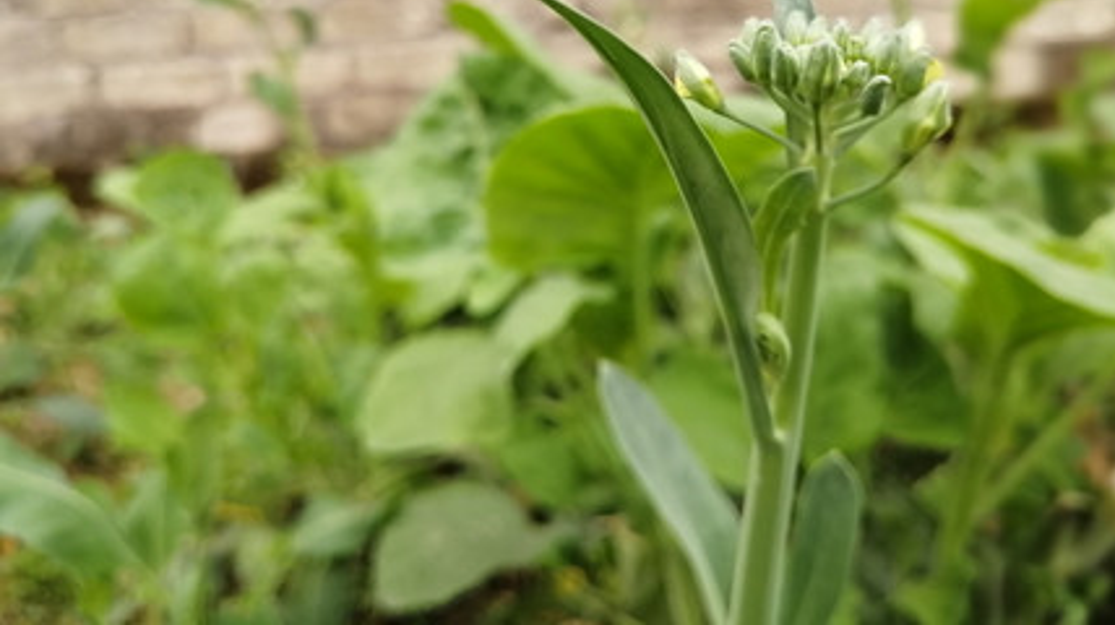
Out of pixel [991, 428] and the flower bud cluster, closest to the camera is the flower bud cluster.
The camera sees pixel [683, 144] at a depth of 26.2 centimeters.
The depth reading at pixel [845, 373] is 37.1 centimeters.
